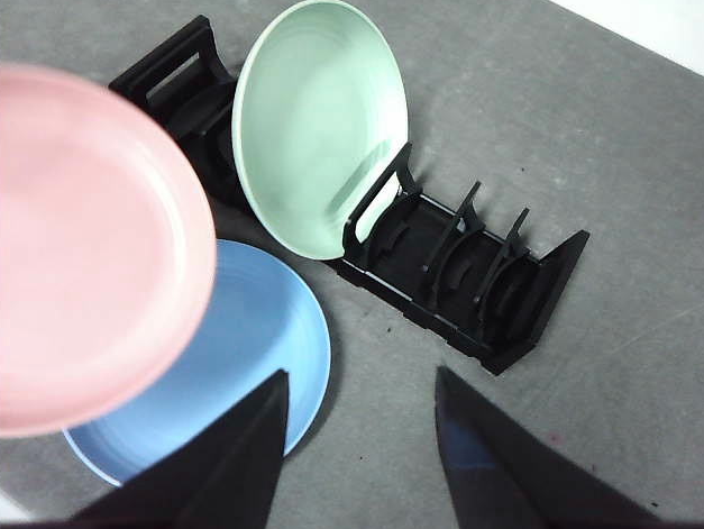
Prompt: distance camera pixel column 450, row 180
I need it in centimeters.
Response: 52.1 centimeters.

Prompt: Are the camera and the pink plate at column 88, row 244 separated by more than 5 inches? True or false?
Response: True.

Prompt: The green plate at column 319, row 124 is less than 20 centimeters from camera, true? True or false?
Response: False.

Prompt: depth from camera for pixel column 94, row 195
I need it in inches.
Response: 12.4 inches.

